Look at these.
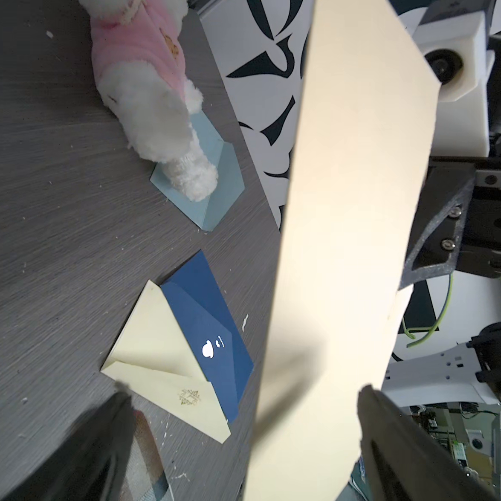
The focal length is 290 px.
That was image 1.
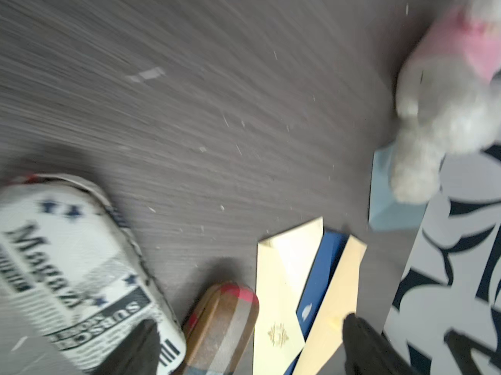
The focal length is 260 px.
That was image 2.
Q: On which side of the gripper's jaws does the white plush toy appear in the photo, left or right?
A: right
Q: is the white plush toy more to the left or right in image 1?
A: left
